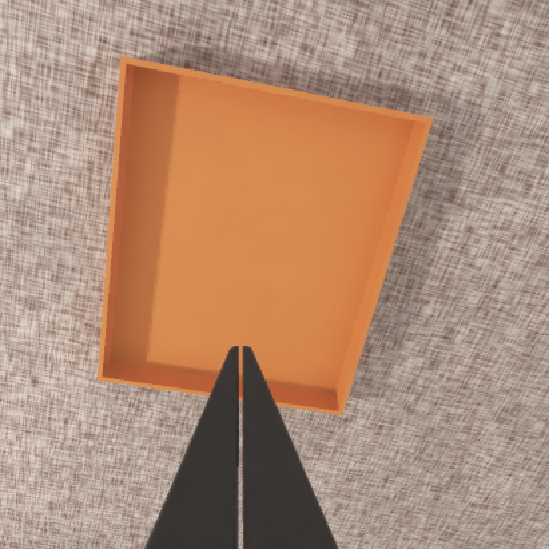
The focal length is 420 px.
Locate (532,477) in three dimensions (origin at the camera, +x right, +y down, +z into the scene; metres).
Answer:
(0.220, 0.173, 0.386)

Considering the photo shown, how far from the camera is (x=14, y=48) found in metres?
0.235

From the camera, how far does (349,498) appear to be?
38.6cm

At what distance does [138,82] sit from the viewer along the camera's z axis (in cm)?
24.4

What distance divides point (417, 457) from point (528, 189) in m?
0.231

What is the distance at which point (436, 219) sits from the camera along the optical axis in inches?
11.47

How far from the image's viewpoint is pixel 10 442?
0.344m

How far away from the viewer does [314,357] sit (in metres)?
0.325

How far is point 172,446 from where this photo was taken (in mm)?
354

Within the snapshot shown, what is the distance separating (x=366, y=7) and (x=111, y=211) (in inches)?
7.59

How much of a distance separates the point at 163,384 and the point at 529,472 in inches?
12.58

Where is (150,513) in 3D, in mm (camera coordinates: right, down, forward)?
(-110, 210, 381)

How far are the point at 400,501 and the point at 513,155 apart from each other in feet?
0.987

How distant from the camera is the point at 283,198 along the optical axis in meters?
0.276

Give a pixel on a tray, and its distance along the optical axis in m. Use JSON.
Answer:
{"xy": [249, 231], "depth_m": 0.284}
